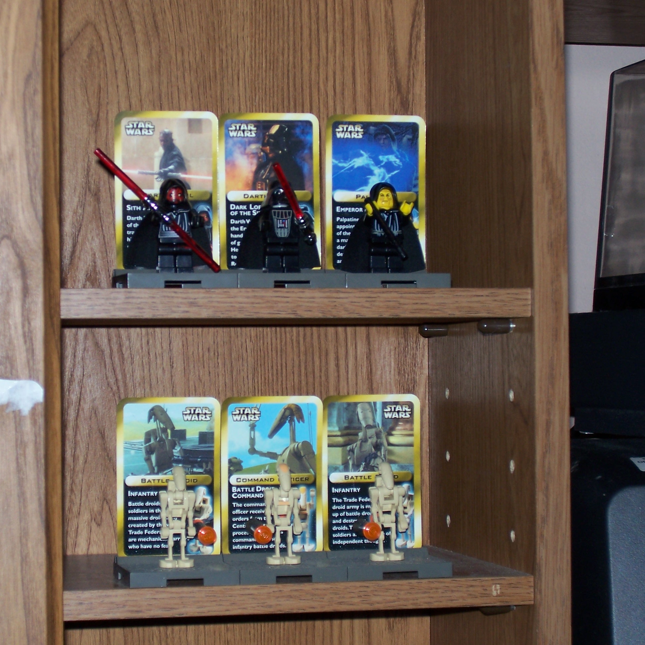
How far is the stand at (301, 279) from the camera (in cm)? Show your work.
Edge pixels: (111, 279), (450, 277)
True span ≈ 15.1 cm
Span in pixels = √((450 - 111)² + (279 - 277)²) = 339 px
Focal length ≈ 2030 px
Distance from the camera = focal length · true span / span in pixels = 2030 · 15.1 / 339 = 90.4 cm
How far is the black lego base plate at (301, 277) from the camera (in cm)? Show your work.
Edge pixels: (112, 277), (450, 277)
True span ≈ 15.0 cm
Span in pixels = 450 - 112 = 338 px
Distance from the camera = focal length · true span / span in pixels = 2030 · 15.0 / 338 = 90.1 cm
